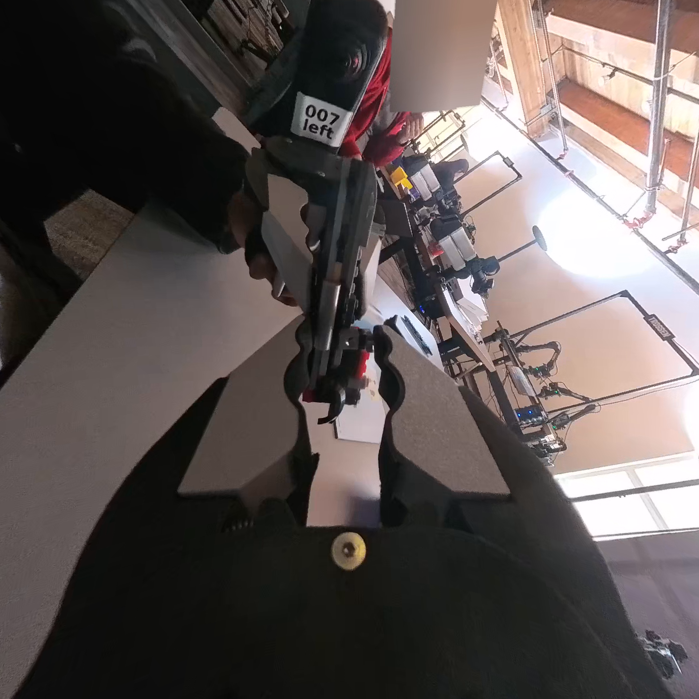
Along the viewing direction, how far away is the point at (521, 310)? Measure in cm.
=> roughly 416.3 cm
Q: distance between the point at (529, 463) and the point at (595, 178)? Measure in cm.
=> roughly 602.9 cm
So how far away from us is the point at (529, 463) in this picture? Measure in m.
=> roughly 0.071 m
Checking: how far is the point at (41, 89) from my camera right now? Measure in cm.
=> roughly 20.5 cm
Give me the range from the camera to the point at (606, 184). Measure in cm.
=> roughly 414.4 cm
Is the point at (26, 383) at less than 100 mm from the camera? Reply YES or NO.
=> NO
